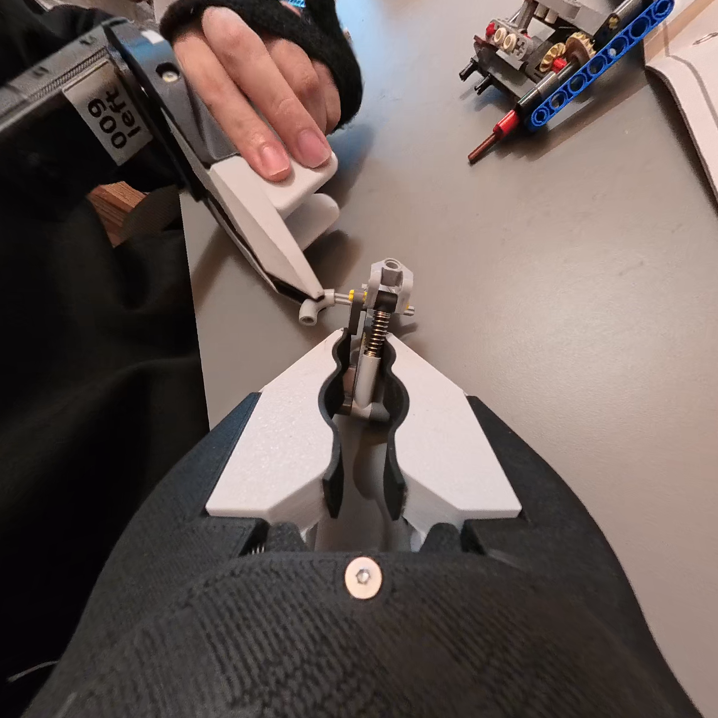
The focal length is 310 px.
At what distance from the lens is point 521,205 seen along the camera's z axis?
146 millimetres

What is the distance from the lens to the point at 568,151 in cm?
14.3

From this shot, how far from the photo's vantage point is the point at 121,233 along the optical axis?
16.88 inches

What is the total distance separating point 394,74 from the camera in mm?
219

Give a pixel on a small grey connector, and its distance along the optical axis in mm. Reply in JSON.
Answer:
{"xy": [310, 316], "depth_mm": 137}

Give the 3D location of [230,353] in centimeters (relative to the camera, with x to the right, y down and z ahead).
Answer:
(-8.8, -0.3, 21.4)

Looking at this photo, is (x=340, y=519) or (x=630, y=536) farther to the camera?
(x=340, y=519)

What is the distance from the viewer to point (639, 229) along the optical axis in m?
0.12

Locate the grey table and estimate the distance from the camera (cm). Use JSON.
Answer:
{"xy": [514, 311], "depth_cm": 13.3}

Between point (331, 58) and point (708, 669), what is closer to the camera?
point (708, 669)

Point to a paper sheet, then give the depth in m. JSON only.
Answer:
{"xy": [698, 131], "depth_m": 0.115}

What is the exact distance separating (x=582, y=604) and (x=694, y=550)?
7.5cm

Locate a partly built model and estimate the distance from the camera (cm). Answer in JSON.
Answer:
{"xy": [574, 59], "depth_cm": 14.3}

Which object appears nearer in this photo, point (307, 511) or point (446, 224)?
point (307, 511)

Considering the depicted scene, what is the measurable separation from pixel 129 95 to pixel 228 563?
23.7 cm

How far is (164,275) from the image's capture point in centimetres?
26.7

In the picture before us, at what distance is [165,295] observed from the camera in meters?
0.25

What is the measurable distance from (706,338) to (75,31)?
0.43m

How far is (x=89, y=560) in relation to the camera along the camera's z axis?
19.5 centimetres

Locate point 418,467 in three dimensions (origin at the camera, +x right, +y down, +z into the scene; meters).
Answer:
(0.014, 0.025, 0.071)

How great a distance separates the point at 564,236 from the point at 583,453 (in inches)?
3.54
